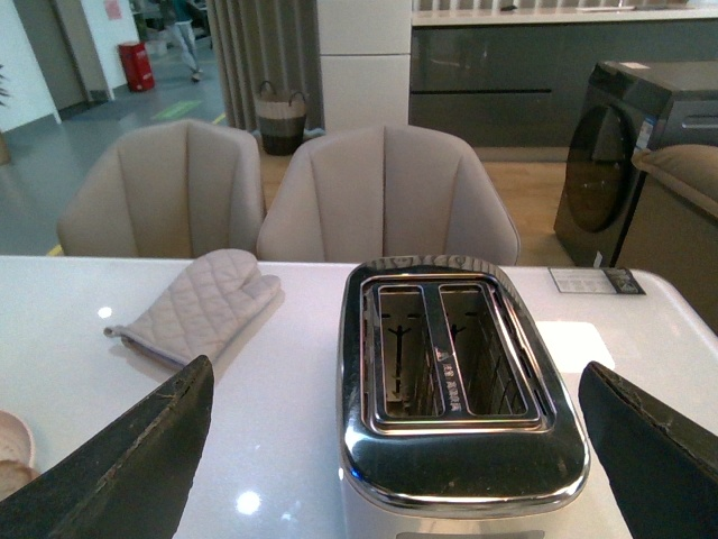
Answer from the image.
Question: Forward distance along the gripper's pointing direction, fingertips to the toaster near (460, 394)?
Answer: approx. 14.0 cm

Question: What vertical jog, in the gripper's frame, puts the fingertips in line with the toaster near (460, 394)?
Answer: down by 14.7 cm

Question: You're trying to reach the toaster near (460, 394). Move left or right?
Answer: right

